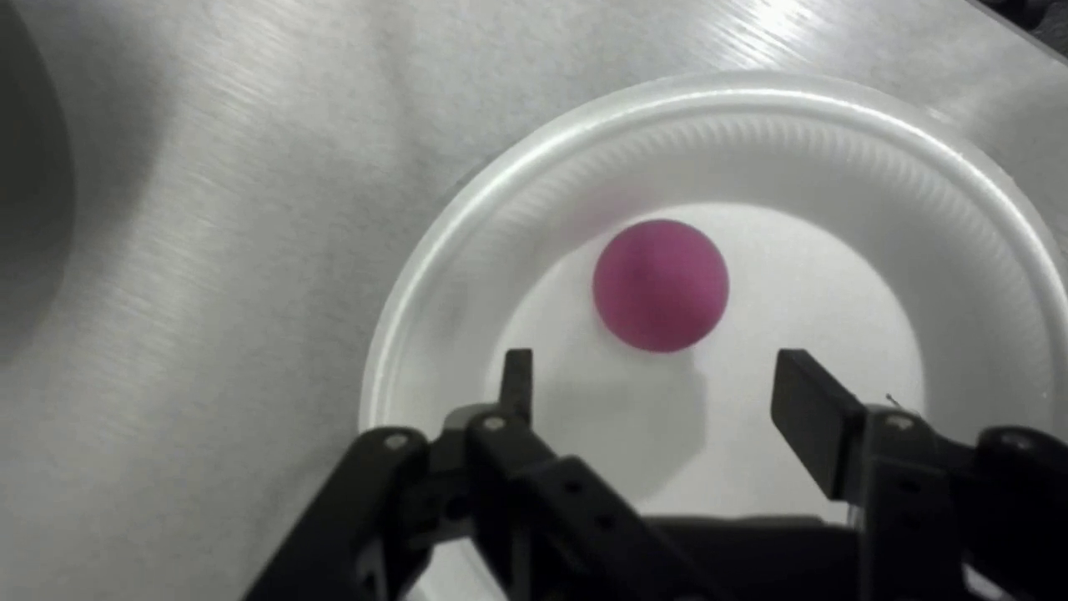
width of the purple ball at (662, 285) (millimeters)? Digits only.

44

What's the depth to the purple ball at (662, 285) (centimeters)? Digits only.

19.1

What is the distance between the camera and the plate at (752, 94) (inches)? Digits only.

6.7

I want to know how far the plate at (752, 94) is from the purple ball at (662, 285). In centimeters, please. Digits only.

6.0

